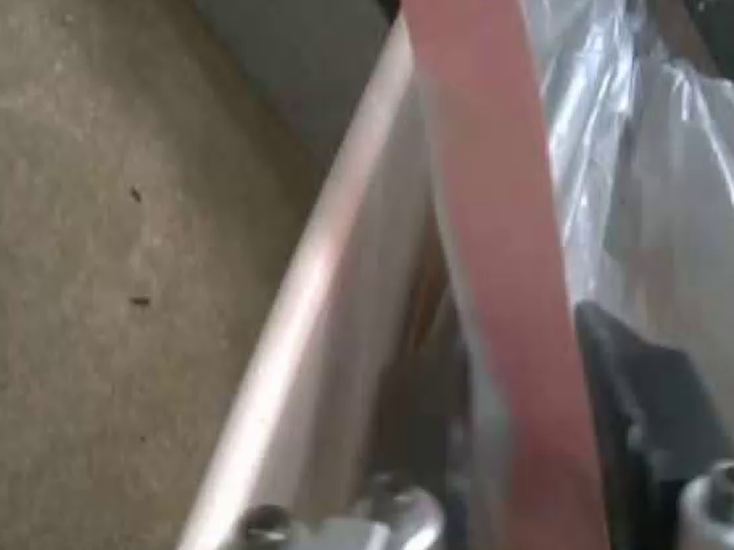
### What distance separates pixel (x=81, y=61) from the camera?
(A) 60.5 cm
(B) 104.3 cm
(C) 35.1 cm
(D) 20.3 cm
A

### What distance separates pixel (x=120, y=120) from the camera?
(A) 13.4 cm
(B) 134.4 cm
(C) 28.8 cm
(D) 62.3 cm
D

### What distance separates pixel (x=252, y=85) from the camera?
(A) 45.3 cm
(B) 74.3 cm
B

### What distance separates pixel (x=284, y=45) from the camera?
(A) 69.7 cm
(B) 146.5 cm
A

